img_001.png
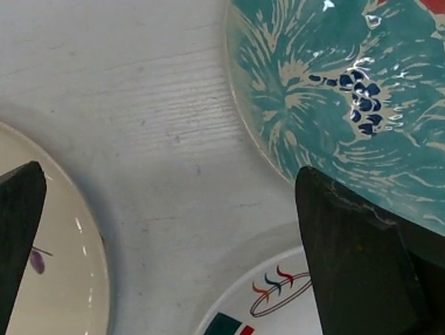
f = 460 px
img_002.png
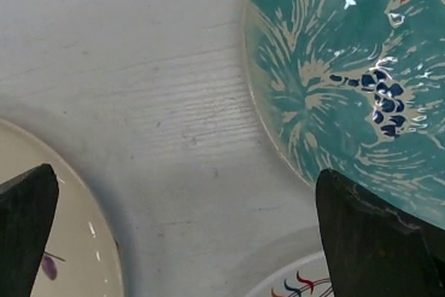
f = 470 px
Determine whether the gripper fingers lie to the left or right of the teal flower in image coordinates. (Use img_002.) left
